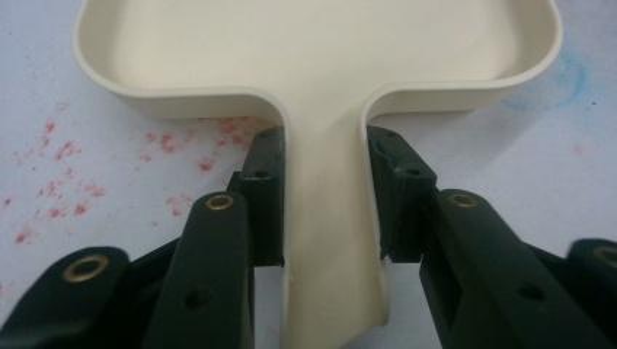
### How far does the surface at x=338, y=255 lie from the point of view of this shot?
95 mm, roughly.

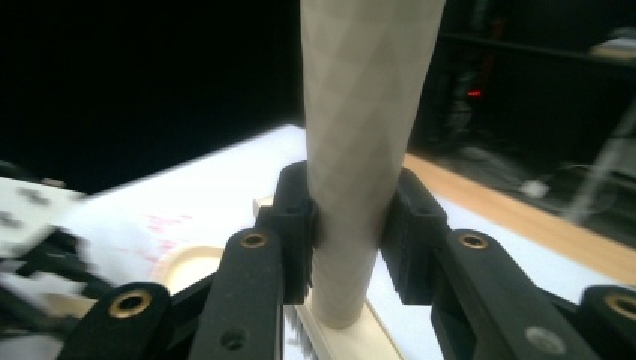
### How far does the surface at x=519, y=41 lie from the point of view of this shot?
1568 mm, roughly.

